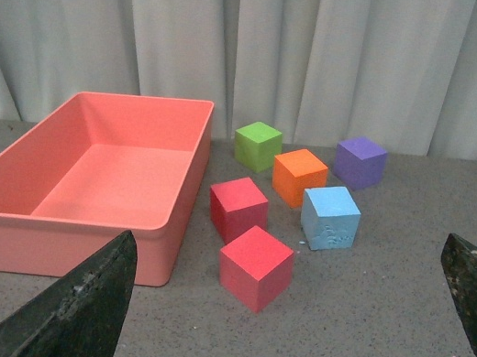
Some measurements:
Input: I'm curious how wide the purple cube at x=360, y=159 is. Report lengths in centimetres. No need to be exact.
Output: Roughly 8 centimetres.
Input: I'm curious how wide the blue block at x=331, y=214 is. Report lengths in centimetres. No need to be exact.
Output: Roughly 8 centimetres.
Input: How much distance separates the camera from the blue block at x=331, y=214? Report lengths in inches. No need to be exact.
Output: Roughly 18 inches.
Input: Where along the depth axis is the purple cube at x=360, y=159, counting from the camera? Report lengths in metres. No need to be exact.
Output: Roughly 0.58 metres.
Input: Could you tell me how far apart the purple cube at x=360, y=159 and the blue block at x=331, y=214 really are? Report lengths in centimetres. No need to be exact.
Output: Roughly 16 centimetres.
